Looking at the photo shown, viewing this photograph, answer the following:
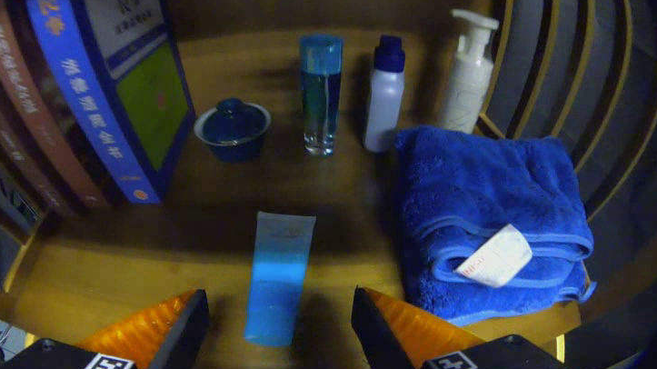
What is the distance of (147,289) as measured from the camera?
0.671 feet

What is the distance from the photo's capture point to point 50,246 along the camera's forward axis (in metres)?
0.21

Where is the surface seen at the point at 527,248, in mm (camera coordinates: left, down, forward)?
(-143, 50, 171)

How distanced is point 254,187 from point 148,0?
0.27 metres

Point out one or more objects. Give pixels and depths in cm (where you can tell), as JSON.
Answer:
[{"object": "clear blue bottle", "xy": [320, 95]}, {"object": "folded blue towel", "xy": [487, 224], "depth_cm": 18.1}, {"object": "small dark blue lidded bowl", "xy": [232, 128], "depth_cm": 29.8}, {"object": "blue cap", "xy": [389, 56], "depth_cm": 26.1}, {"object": "wooden countertop", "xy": [101, 279], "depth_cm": 20.0}, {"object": "white pump bottle", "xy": [469, 71], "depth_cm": 24.8}]

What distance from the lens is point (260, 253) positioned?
0.792ft

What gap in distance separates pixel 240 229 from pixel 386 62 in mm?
232

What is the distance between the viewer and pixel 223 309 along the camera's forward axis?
20.3 cm

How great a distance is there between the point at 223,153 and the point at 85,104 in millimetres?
160

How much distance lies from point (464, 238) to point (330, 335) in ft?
0.41

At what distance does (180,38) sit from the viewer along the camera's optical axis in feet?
0.98

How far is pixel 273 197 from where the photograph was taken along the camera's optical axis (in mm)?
295

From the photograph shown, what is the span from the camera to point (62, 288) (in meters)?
0.18

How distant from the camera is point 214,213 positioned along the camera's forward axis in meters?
0.27

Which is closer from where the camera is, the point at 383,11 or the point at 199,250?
the point at 199,250

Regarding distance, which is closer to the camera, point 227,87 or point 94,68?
point 94,68

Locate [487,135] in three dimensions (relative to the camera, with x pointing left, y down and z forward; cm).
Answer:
(-21.7, -7.3, 35.6)
